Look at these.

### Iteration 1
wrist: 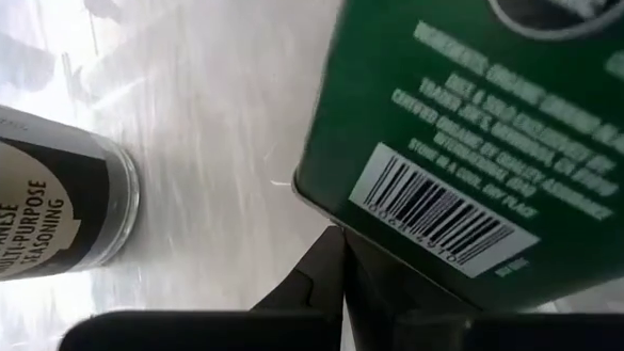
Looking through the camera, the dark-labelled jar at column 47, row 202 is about 4in away.

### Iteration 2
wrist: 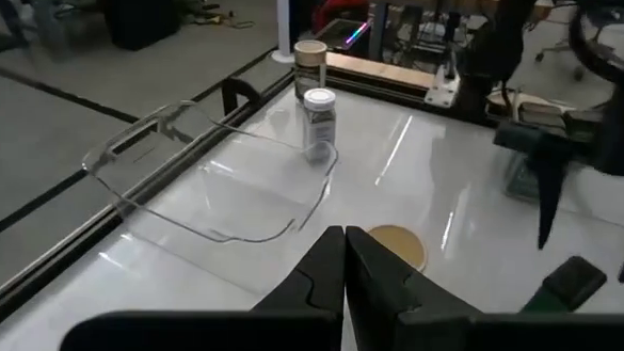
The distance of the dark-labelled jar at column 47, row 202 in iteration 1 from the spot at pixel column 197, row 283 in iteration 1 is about 2in.
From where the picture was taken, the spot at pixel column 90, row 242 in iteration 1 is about 5in away.

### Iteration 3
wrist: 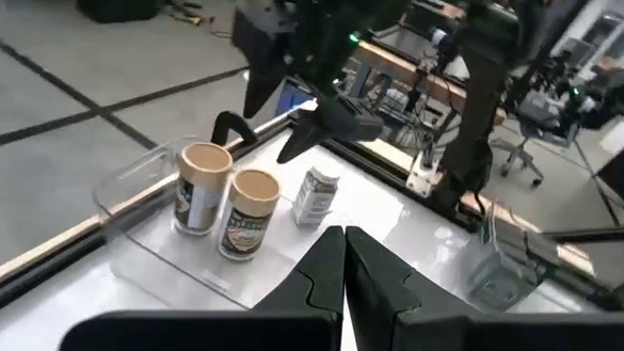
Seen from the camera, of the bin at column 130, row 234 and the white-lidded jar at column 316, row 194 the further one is the white-lidded jar.
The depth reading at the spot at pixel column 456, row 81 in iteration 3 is 70in.
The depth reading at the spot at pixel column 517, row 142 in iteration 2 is 11in.
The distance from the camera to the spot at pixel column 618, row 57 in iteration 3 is 150in.
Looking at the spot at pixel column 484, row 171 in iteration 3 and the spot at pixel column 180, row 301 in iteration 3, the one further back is the spot at pixel column 484, row 171 in iteration 3.
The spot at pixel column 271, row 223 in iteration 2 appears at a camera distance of 18in.
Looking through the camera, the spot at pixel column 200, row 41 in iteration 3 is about 135in away.
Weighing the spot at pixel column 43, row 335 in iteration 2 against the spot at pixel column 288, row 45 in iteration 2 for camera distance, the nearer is the spot at pixel column 43, row 335 in iteration 2.
